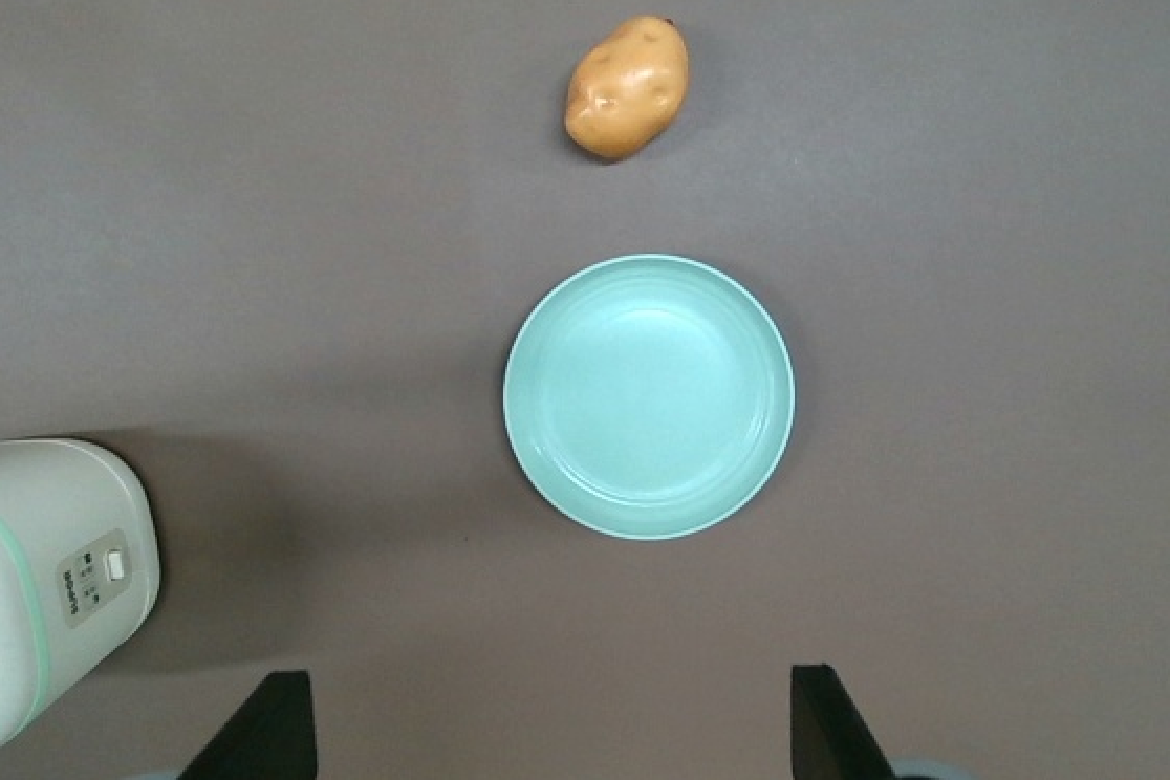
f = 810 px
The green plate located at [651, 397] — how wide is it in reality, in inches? 8.0 inches
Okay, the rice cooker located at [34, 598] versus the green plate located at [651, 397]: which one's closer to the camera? The rice cooker
